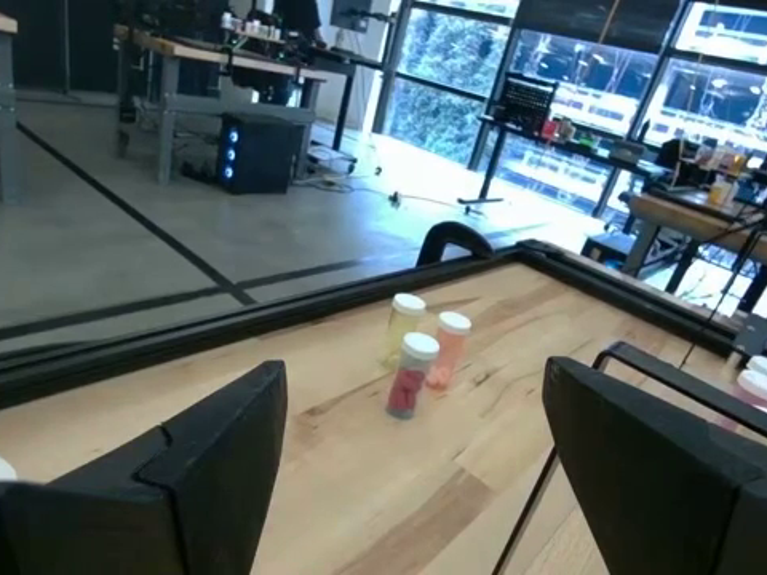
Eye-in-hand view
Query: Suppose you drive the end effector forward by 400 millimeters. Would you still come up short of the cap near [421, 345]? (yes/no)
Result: No
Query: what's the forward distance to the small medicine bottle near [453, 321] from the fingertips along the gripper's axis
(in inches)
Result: 11.6 inches
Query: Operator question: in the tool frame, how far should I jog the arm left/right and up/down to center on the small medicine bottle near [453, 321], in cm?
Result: 5.9 centimeters right and 11.3 centimeters down
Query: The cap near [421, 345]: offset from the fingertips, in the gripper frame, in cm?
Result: 2.7 centimeters right, 10.6 centimeters down and 23.6 centimeters forward
